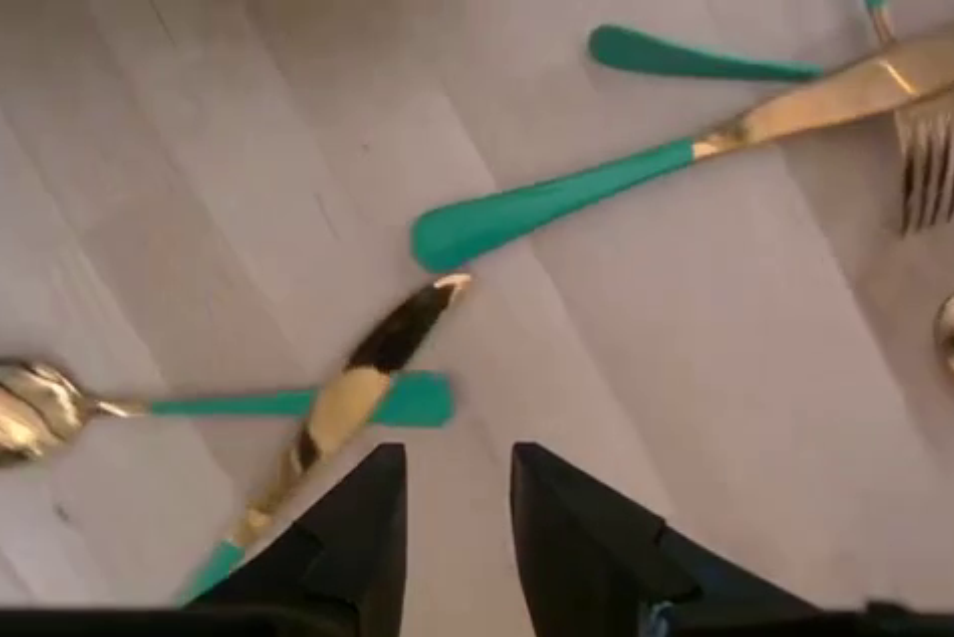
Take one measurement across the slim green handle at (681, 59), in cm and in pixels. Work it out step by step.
Actual size ≈ 7.2 cm
Opposite edges: (589, 41), (791, 82)
Size in pixels = √((791 - 589)² + (82 - 41)²) = 206 px
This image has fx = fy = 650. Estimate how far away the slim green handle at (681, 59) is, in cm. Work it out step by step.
Depth = focal length · actual size / size in pixels = 650 · 7.2 / 206 = 22.7 cm
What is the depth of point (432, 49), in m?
0.228
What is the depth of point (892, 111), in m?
0.213
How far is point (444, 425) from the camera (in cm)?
24.3
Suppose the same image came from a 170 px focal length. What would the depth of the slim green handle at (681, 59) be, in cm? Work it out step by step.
Depth = focal length · actual size / size in pixels = 170 · 7.2 / 206 = 5.9 cm
